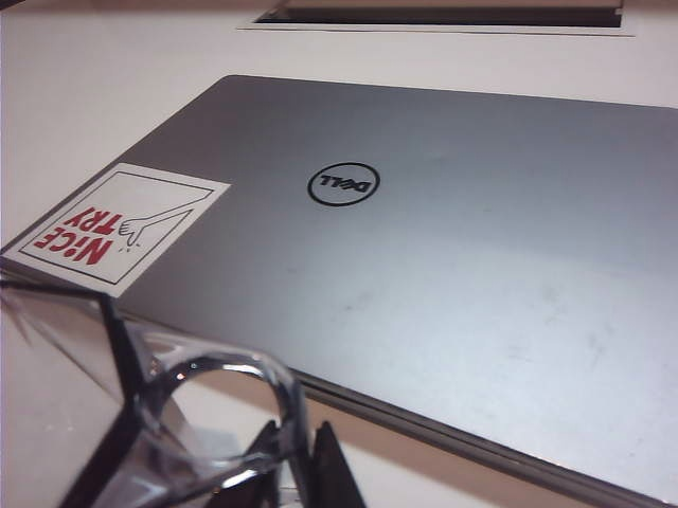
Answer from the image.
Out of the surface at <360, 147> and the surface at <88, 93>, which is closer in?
surface at <360, 147>
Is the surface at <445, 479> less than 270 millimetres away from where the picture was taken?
yes
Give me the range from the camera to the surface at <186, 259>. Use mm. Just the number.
237
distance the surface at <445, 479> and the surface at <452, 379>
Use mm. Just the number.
34
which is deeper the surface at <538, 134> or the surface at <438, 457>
surface at <538, 134>
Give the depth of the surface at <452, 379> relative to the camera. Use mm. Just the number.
171
